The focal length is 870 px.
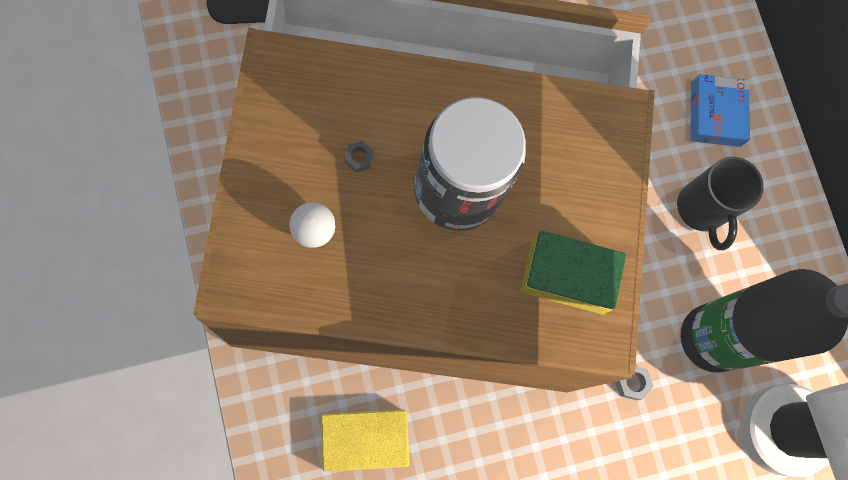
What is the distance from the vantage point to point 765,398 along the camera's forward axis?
1062mm

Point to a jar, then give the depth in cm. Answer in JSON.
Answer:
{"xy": [468, 163], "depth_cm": 71.8}

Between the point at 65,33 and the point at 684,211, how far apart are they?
5.054 feet

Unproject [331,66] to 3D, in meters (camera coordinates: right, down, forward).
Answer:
(-0.093, -0.175, 0.878)

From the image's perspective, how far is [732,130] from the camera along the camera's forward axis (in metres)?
1.146

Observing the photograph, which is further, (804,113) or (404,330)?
(804,113)

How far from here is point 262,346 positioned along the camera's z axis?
3.288 ft

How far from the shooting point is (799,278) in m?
0.871

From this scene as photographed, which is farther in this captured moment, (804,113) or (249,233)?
(804,113)

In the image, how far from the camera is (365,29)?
100.4 cm

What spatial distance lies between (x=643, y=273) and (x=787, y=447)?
0.267m

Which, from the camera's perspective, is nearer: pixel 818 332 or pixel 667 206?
pixel 818 332

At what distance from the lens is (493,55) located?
1027mm

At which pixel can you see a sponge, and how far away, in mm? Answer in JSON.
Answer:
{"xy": [573, 272], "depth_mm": 811}

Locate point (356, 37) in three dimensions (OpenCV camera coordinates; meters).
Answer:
(-0.079, -0.237, 1.019)

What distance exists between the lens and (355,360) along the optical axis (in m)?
1.024

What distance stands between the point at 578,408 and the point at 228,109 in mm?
585

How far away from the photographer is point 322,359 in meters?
1.063

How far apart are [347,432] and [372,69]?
1.385ft
